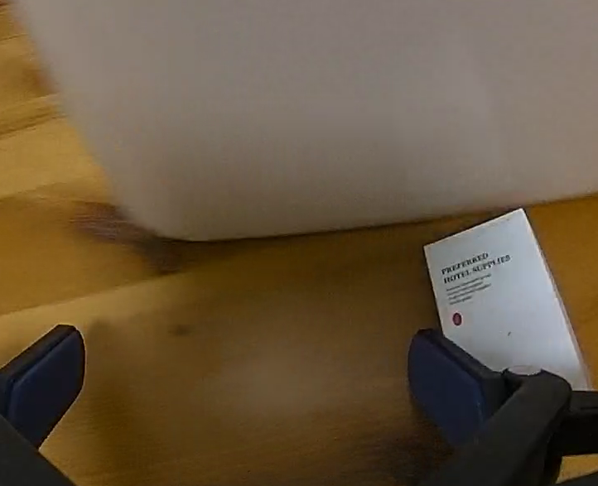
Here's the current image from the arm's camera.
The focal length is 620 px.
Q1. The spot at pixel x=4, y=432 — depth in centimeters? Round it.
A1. Approximately 8cm.

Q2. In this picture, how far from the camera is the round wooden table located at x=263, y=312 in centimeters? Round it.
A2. Approximately 17cm.

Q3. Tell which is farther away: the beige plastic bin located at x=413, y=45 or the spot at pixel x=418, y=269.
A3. The spot at pixel x=418, y=269.

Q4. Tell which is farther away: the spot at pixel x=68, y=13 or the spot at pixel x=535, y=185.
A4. The spot at pixel x=535, y=185.

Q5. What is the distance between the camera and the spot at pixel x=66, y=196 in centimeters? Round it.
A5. Approximately 19cm.

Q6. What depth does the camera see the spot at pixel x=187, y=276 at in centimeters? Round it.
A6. Approximately 18cm.

